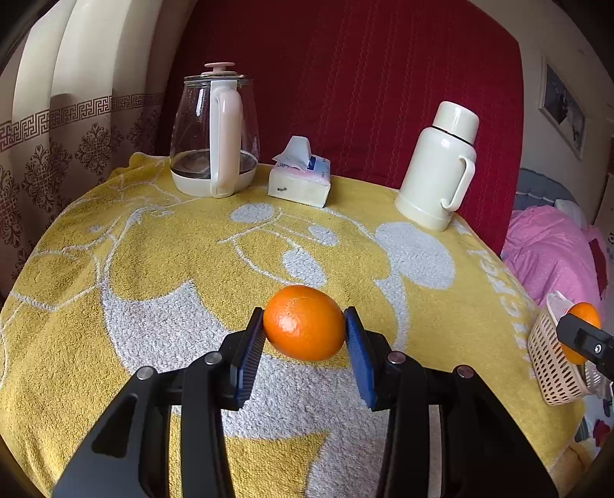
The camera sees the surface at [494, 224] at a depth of 91.2 cm.
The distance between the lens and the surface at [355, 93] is 73.1 cm.
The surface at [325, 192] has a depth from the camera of 34.9 cm.
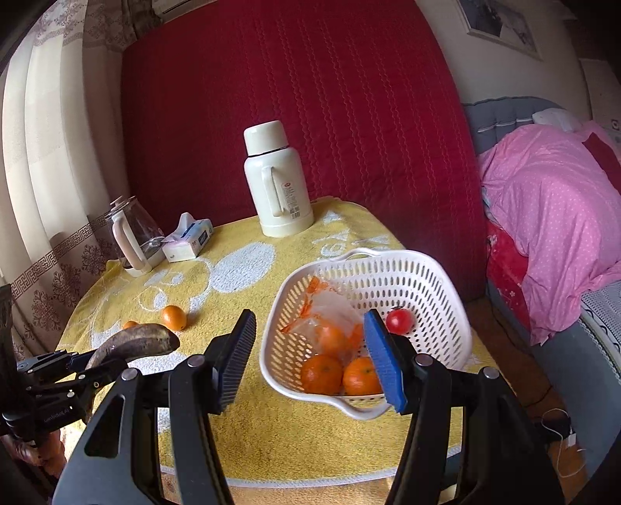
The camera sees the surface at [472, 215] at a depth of 94.0 cm.
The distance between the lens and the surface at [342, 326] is 21.3 cm.
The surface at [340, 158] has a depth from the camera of 93.8 cm.
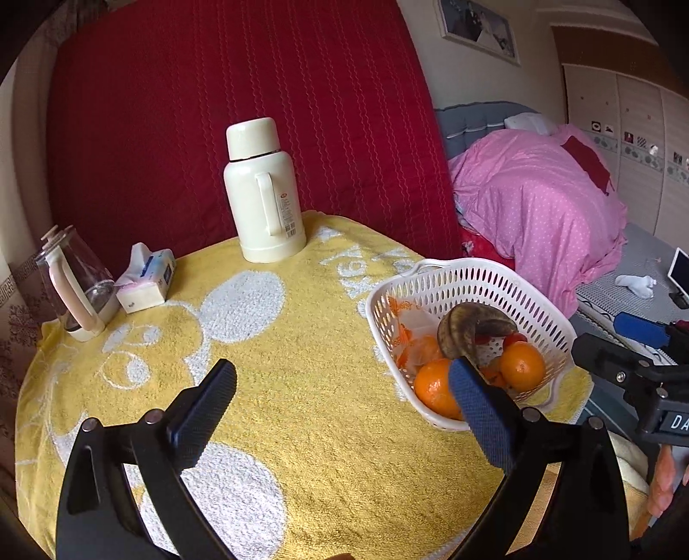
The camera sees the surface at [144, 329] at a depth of 31.8 cm.
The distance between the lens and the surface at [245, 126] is 34.1 cm.
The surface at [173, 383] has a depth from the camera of 24.6 cm.
